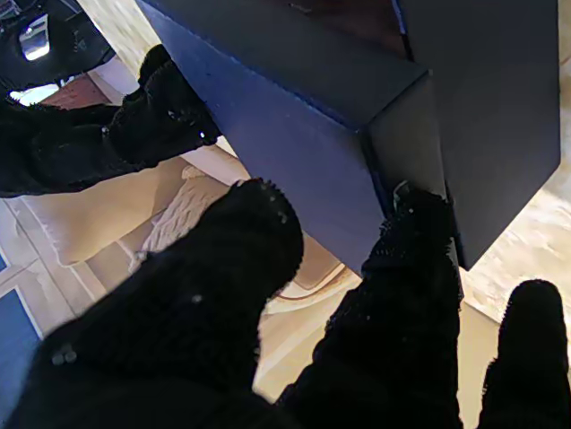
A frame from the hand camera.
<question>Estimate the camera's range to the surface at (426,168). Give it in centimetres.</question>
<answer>about 14.0 cm</answer>
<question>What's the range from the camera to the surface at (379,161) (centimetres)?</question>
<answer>about 12.8 cm</answer>
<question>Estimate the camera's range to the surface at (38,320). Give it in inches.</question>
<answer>about 24.4 in</answer>
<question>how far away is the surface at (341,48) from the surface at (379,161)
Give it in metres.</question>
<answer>about 0.035 m</answer>
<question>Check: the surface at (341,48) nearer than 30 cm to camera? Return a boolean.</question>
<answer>true</answer>
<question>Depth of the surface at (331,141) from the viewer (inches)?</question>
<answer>about 5.3 in</answer>
